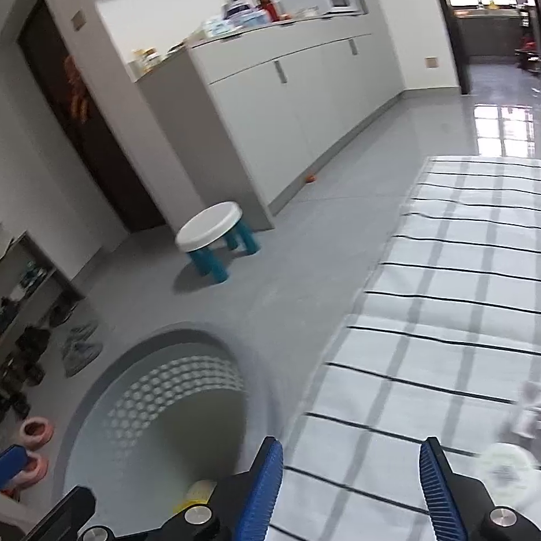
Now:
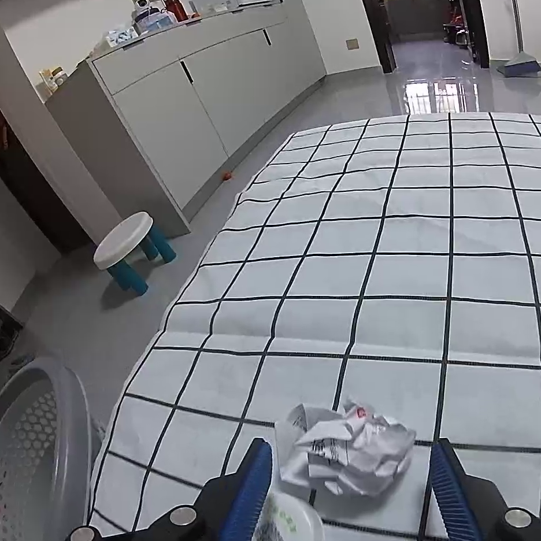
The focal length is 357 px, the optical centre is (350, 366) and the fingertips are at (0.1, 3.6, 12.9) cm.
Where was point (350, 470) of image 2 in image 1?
out of view
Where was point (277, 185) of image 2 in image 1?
[437, 205]
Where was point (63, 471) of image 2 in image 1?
[262, 428]
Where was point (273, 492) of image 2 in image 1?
[504, 444]
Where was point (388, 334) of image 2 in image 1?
out of view
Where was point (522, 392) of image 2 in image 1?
out of view
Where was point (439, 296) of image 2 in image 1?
out of view
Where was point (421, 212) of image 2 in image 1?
out of view
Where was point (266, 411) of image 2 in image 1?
[479, 387]
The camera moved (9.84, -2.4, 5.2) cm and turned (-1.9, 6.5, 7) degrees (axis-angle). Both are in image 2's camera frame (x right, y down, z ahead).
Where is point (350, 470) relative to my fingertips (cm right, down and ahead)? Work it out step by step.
Match in image 1: out of view, so can't triangulate
Depth by eye ≈ 12.2 cm
Right of the camera = (x − centre x) × depth / focal length = (350 − 350) × 12.2 / 357 = 0.0 cm
Down from the camera = (y − centre y) × depth / focal length = (470 − 366) × 12.2 / 357 = 3.6 cm
Offset = (right, down, depth) − fingertips = (0.0, 3.6, 12.2) − (0.1, 3.6, 12.9) = (-0.1, 0.0, -0.7) cm
Would the fingertips close on that exact spot? yes
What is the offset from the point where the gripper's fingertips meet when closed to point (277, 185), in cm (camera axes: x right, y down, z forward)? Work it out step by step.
Match in image 1: (437, 205)
Lens distortion: too large to triangulate
Depth by eye ≈ 29.2 cm
Right of the camera ≈ -6.7 cm
Down from the camera ≈ -16.7 cm
Offset = (right, down, depth) − fingertips = (-6.7, -16.7, 29.2) − (0.1, 3.6, 12.9) = (-6.8, -20.3, 16.3) cm
Would the fingertips close on that exact spot? no
